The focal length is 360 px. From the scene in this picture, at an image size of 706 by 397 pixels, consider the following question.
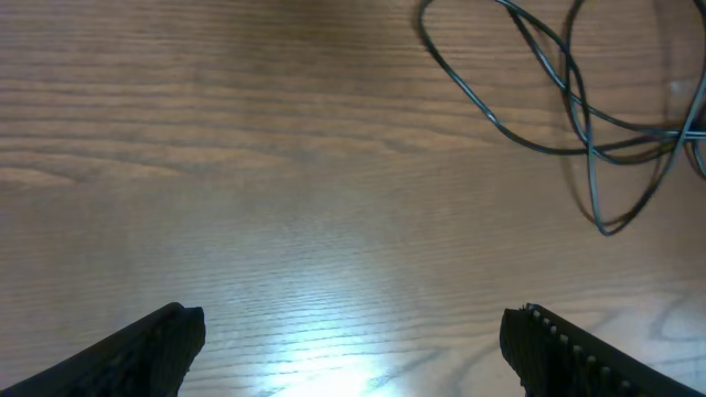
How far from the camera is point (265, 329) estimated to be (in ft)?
0.970

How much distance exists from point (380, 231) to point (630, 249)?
27.1cm

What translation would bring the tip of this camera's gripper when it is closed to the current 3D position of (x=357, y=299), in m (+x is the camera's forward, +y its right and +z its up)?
(0.215, 0.003, -0.053)

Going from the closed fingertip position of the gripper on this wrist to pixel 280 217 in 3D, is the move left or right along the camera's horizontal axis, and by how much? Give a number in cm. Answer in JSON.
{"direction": "left", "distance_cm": 6.1}

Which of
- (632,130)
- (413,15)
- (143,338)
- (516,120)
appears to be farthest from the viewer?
(632,130)

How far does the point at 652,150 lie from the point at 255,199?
15.76 inches

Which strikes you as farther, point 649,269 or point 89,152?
point 649,269

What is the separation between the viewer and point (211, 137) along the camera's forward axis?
0.921ft

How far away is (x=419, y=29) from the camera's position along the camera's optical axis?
1.024 ft

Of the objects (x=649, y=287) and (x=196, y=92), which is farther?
(x=649, y=287)

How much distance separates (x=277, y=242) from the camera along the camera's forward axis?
295 mm

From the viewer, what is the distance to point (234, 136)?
284mm

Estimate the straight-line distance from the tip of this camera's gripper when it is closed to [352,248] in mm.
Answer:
213

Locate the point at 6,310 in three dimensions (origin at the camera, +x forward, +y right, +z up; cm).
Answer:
(25.8, -25.4, -8.1)

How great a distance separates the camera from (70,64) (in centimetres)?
25.9

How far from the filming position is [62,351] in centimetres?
26.6

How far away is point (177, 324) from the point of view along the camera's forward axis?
9.3cm

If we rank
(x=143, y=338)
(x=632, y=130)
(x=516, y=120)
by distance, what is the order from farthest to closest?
(x=632, y=130)
(x=516, y=120)
(x=143, y=338)

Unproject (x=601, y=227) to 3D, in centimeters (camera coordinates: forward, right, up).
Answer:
(35.8, 24.8, -2.9)

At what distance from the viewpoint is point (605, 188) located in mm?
358

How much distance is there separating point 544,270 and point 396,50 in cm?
25.1

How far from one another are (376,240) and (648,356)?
32.8 cm

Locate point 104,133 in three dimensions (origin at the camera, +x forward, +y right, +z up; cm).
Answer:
(26.6, -18.8, 4.9)

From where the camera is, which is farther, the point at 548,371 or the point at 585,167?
the point at 585,167

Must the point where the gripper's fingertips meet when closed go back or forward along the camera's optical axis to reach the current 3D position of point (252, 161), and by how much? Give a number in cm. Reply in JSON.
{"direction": "forward", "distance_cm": 19.3}

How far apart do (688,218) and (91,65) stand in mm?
579

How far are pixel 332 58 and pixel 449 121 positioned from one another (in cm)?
11.6
